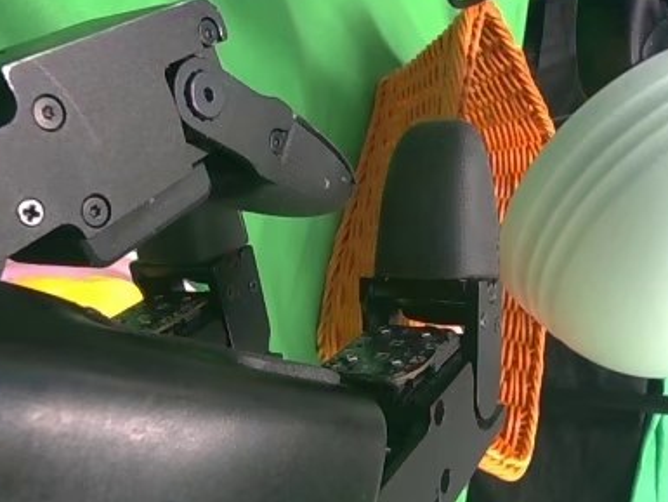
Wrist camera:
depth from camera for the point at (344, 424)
9.6 cm.
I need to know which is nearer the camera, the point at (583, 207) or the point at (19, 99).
The point at (19, 99).
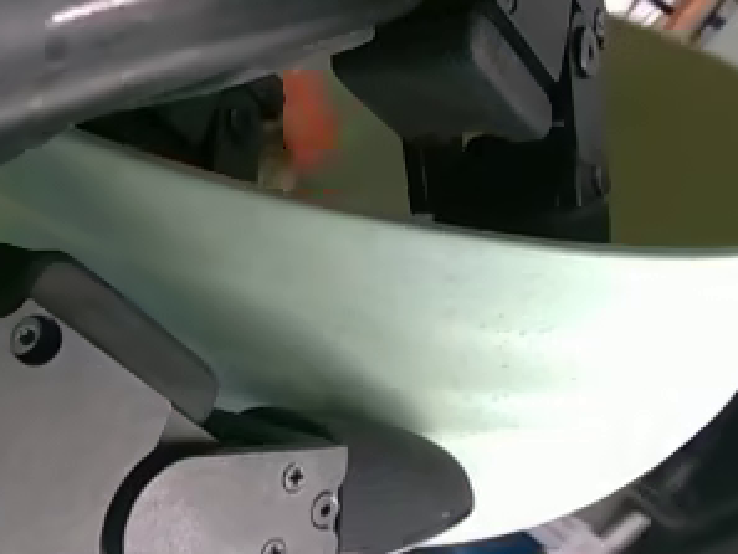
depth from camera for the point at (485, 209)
14.6 cm.
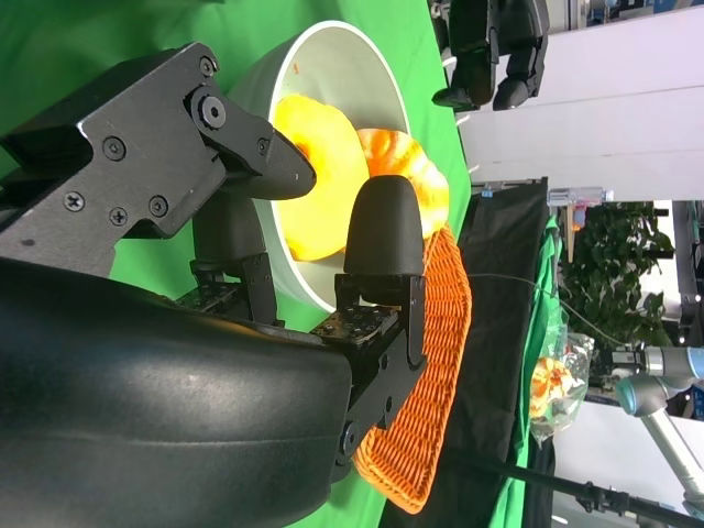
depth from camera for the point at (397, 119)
36.0 cm.
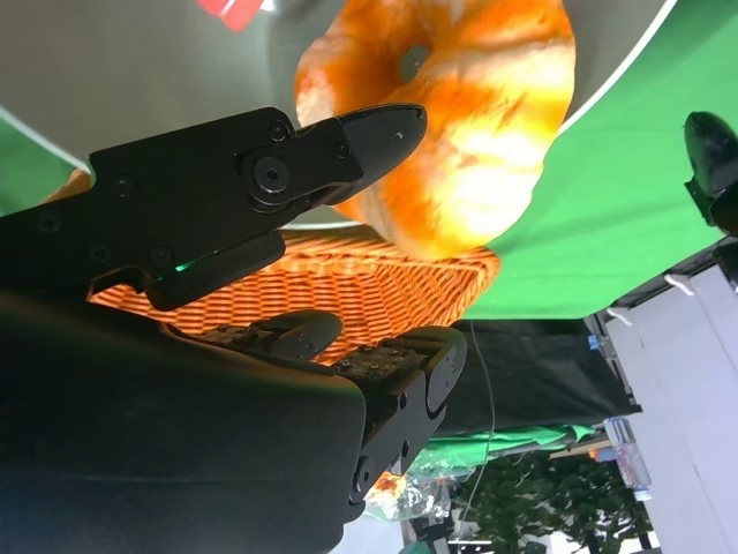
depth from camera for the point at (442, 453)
90.9 cm.
